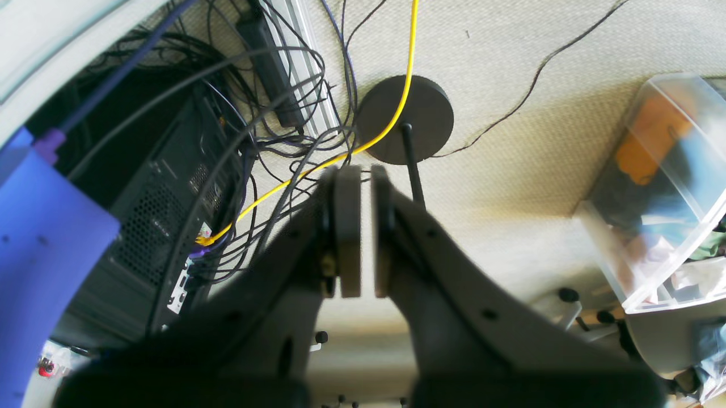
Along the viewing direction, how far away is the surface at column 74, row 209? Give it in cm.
The camera is 10.8 cm from the surface at column 74, row 209.
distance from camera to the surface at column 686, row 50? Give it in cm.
Close to 60.7 cm.
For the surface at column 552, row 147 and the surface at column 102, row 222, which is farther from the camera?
The surface at column 552, row 147.
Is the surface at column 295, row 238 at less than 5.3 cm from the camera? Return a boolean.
False
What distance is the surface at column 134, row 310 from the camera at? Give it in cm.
38.4 cm from the camera.
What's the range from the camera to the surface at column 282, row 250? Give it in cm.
Close to 8.0 cm.
